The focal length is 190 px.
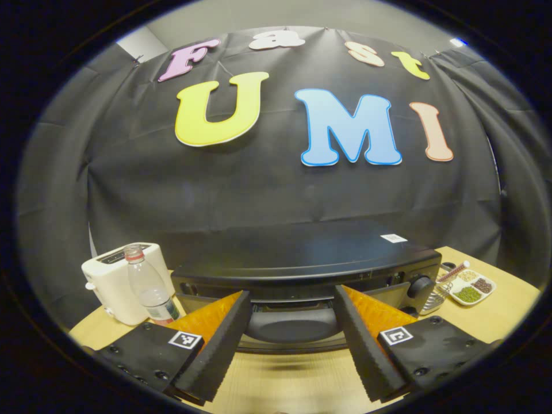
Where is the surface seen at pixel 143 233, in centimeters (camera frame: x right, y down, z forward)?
(-50.0, 10.9, 55.4)

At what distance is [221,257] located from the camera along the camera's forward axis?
23.9 cm

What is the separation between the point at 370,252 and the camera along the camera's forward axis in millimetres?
208

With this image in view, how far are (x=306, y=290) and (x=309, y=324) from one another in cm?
5.7

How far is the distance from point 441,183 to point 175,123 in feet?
3.418

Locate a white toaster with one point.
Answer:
[117, 282]

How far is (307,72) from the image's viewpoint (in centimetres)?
50.9

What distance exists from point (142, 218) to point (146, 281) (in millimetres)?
459

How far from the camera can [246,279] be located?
17.7 centimetres

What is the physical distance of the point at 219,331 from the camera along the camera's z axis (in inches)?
3.02

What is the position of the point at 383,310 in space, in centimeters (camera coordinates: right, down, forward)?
(6.8, 7.6, 8.6)

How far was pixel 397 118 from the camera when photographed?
50.5 cm

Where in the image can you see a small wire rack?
(434, 300)

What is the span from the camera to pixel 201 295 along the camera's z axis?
0.194 meters

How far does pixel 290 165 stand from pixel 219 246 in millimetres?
351

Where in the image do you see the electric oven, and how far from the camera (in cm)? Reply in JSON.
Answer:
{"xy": [309, 259], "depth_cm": 21.5}

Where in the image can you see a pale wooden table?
(499, 313)

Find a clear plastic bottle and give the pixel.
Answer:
(148, 287)

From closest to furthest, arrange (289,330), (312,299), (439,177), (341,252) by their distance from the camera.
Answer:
1. (289,330)
2. (312,299)
3. (341,252)
4. (439,177)

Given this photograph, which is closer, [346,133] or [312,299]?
[312,299]

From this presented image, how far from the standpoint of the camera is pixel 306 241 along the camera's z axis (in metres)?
0.282

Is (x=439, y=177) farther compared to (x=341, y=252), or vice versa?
(x=439, y=177)

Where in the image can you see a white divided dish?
(471, 286)
